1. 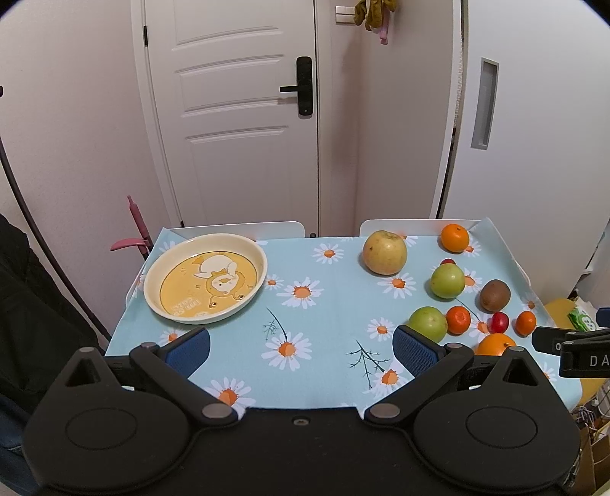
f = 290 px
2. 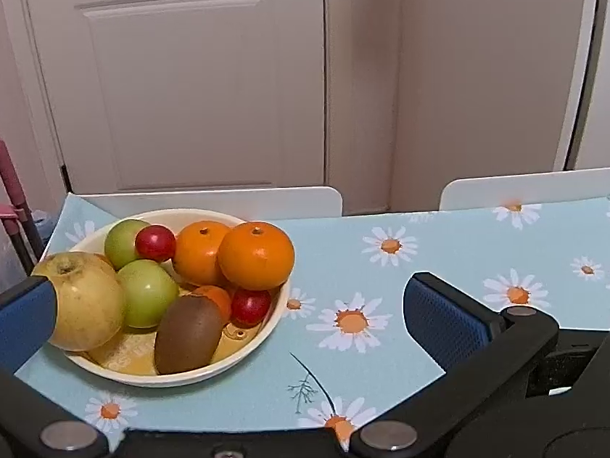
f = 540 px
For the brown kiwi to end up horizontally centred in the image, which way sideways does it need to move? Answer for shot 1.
left
